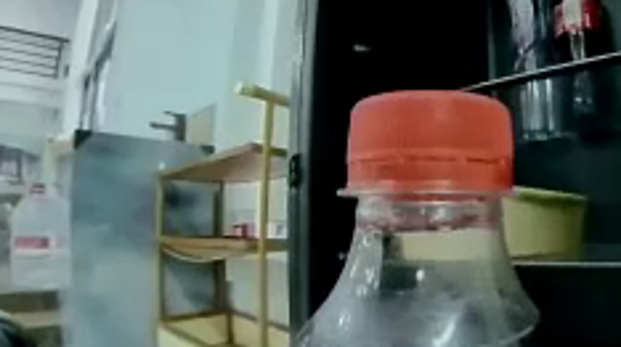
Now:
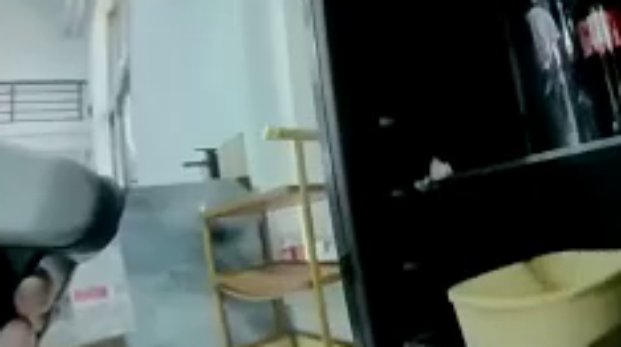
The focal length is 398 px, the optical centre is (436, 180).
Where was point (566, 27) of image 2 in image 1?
[543, 12]
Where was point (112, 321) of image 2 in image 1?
[49, 274]
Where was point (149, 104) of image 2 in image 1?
[128, 68]
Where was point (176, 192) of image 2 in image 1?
[139, 145]
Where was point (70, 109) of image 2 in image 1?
[47, 66]
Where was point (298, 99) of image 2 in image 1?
[277, 74]
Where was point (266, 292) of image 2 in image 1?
[209, 254]
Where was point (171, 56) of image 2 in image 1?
[160, 23]
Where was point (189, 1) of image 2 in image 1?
out of view
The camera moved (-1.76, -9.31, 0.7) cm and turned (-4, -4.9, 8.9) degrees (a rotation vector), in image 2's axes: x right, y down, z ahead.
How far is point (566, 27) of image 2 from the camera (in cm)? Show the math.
Match in image 1: (543, 12)
Lens distortion: too large to triangulate
Depth by eye ≈ 46.6 cm
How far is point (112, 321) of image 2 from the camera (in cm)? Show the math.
Match in image 1: (49, 274)
Lens distortion: too large to triangulate
Depth by eye ≈ 163.6 cm
